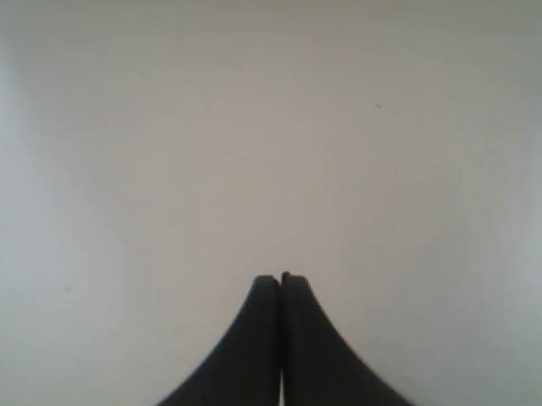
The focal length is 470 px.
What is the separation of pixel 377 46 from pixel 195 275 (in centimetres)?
32.9

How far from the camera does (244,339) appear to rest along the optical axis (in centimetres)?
8.7

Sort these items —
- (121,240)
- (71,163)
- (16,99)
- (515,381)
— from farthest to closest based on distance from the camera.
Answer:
(16,99)
(71,163)
(121,240)
(515,381)

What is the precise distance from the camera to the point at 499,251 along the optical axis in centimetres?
27.8

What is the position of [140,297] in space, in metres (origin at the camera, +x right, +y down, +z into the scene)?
(-0.072, 0.052, 0.263)

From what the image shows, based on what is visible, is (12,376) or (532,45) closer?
(12,376)

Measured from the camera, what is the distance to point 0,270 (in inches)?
11.04

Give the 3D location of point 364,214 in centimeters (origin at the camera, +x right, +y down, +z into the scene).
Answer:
(6.0, 0.8, 30.4)

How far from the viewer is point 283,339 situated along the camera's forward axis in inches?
3.65

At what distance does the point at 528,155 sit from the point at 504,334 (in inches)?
6.25

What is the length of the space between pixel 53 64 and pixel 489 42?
1.447 feet

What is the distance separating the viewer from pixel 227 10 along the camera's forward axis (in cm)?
56.6

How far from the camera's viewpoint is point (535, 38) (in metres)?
0.478

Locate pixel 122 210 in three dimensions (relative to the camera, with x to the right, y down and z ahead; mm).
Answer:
(-99, 5, 314)

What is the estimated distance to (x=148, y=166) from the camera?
34.8 centimetres

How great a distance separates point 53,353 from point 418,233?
0.699 feet

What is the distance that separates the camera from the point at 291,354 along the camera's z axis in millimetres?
85

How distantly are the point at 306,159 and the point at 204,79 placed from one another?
0.155 m

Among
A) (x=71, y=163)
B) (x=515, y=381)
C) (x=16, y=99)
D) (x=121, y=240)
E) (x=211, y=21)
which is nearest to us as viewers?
(x=515, y=381)

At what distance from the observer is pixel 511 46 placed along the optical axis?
468 millimetres

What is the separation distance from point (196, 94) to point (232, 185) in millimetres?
132

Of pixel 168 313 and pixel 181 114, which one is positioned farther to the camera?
pixel 181 114

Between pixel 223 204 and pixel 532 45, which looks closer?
pixel 223 204
